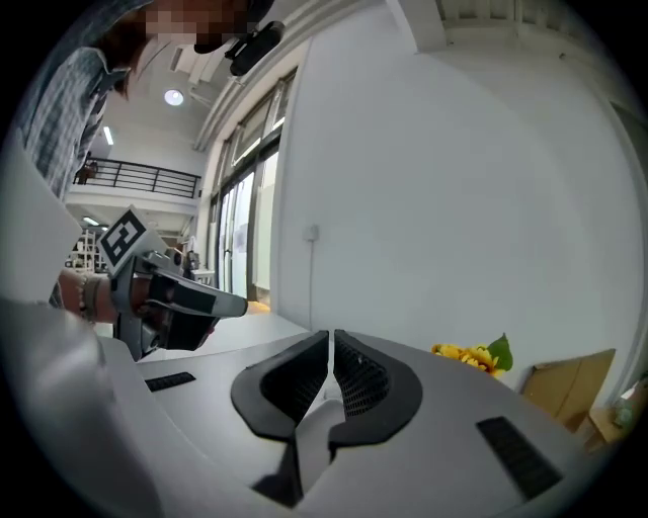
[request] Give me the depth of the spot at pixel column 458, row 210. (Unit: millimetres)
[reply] 444 millimetres
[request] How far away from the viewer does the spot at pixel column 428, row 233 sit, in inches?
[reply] 20.0 inches
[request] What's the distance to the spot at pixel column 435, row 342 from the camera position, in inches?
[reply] 18.4 inches
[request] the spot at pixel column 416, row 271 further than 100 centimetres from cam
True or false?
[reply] false
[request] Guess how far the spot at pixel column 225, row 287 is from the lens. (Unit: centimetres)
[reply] 233.6 centimetres
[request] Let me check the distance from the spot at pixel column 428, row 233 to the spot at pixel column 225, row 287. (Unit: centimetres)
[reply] 292.8 centimetres
